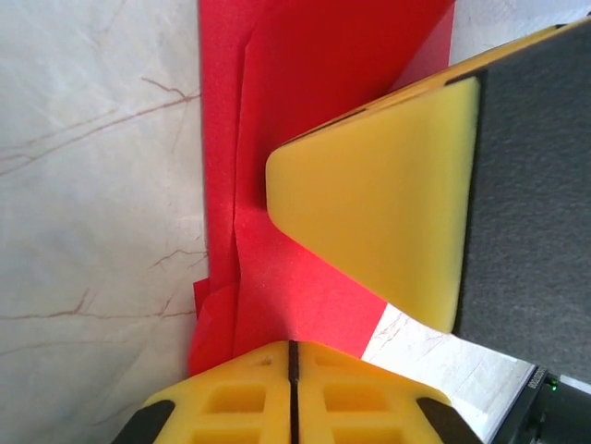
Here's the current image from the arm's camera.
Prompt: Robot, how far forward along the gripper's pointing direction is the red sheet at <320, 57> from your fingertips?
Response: About 0.020 meters.

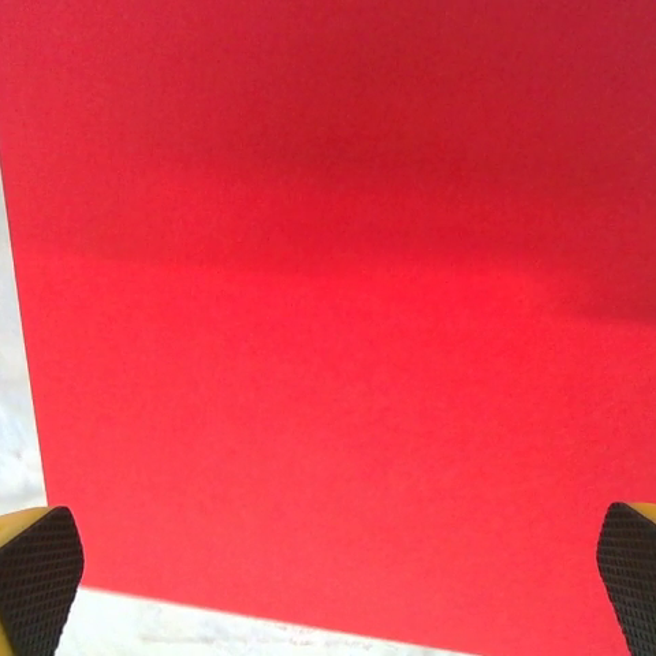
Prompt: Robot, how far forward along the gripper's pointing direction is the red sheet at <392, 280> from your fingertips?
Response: About 0.057 meters.

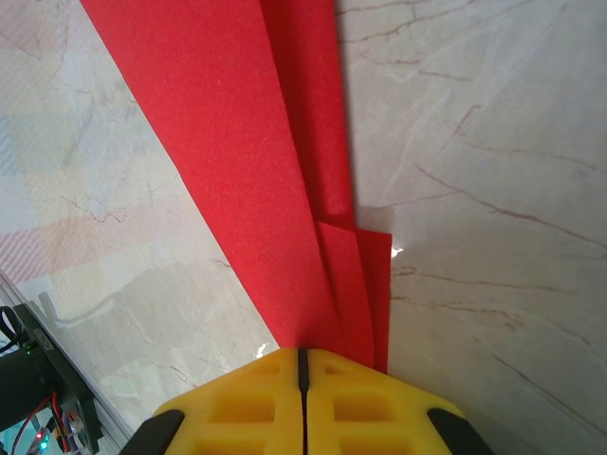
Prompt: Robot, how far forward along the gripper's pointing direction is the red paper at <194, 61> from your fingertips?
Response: About 0.029 meters.

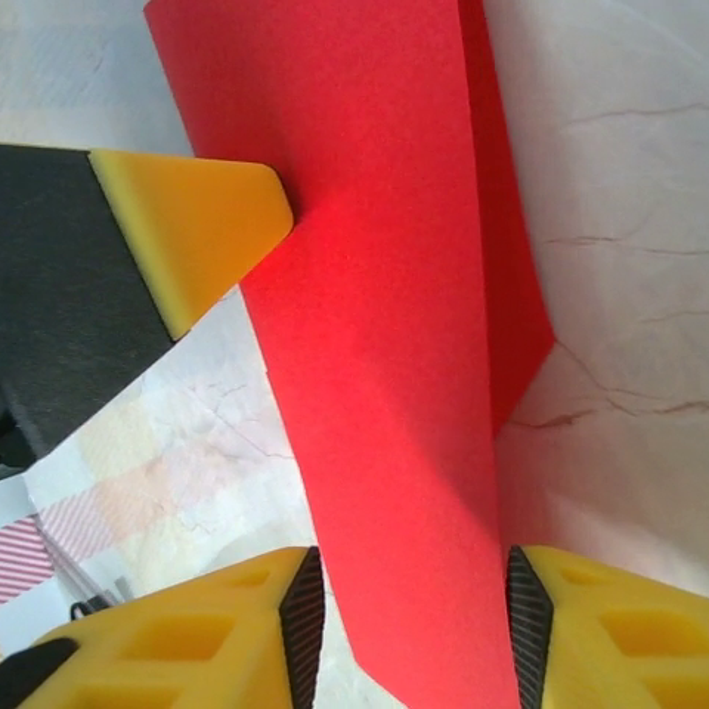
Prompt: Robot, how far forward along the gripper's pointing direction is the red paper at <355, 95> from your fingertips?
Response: About 0.046 meters.

